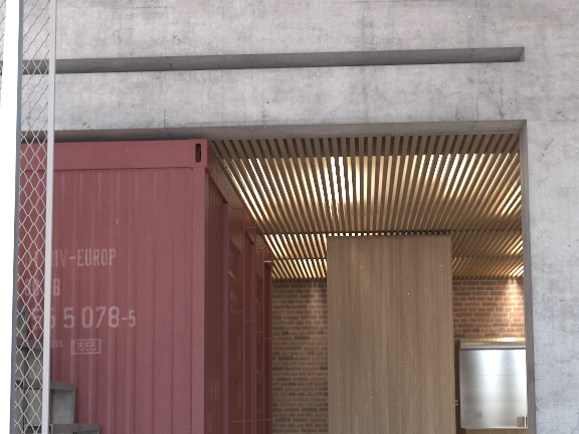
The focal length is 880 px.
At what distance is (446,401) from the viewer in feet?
32.8

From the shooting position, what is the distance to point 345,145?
7275 millimetres

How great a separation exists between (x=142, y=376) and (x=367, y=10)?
10.7 ft

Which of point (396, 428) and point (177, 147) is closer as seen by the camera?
point (177, 147)

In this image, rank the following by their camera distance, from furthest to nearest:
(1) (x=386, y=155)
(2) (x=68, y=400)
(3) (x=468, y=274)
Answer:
(3) (x=468, y=274) > (1) (x=386, y=155) > (2) (x=68, y=400)

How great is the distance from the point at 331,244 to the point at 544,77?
4307 millimetres

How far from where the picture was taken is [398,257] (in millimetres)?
10425

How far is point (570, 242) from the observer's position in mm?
6402

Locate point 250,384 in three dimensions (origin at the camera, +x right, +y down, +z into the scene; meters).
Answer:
(-0.42, 1.80, 9.39)

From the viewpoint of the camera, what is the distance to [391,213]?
421 inches

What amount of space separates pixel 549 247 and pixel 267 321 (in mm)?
5416

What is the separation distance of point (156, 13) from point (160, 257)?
1.88m

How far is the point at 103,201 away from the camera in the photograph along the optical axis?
22.6ft

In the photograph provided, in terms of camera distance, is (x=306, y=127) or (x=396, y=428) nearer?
(x=306, y=127)

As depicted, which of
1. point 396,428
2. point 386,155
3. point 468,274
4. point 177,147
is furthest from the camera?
point 468,274

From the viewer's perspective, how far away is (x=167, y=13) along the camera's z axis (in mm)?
7061

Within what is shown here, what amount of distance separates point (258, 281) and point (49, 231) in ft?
15.3

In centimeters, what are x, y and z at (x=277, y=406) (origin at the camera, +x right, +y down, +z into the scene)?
(-19, 306, 1406)

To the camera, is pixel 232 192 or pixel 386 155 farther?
pixel 232 192

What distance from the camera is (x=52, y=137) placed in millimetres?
5852

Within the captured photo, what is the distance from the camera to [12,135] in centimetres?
283

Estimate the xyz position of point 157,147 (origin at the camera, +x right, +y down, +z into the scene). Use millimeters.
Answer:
(-1009, -522, 6939)

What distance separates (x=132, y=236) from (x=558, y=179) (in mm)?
3227
